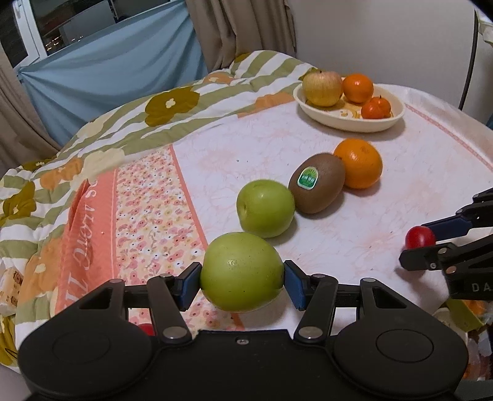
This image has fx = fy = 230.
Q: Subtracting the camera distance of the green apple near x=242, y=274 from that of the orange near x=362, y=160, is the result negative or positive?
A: positive
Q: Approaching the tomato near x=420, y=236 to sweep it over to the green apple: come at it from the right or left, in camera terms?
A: right
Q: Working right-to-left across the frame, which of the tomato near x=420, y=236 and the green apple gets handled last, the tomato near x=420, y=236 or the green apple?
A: the green apple
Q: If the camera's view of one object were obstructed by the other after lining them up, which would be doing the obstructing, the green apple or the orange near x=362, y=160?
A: the green apple
